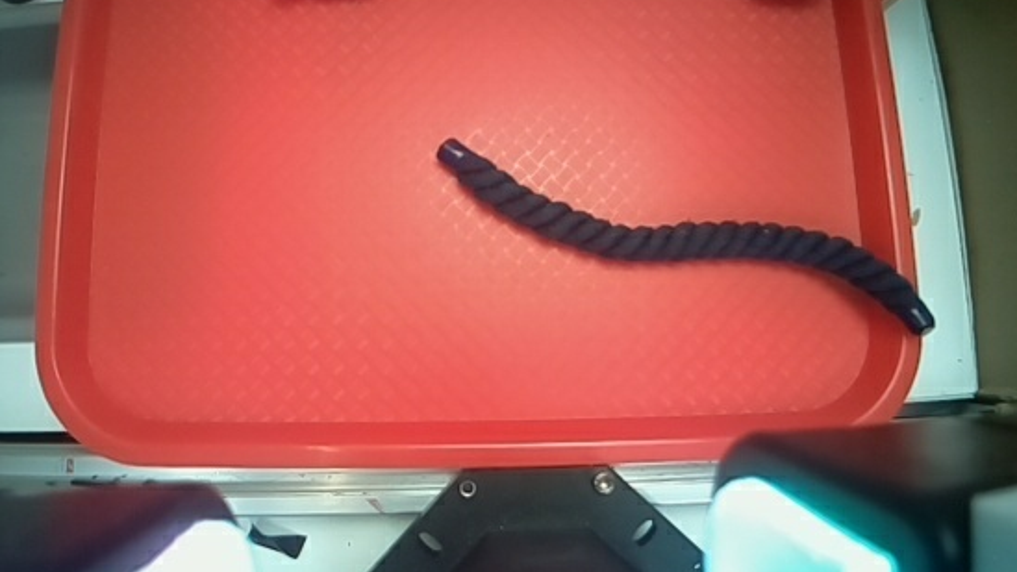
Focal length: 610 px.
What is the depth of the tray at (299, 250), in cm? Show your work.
Physical size ≈ 41.0 cm
Opposite edges: (49, 159), (901, 159)
Size in pixels = 901 - 49 = 852 px
Distance from the camera = focal length · physical size / size in pixels = 610 · 41.0 / 852 = 29.4 cm
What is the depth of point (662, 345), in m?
0.29
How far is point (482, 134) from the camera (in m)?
0.30
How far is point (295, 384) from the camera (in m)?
0.28
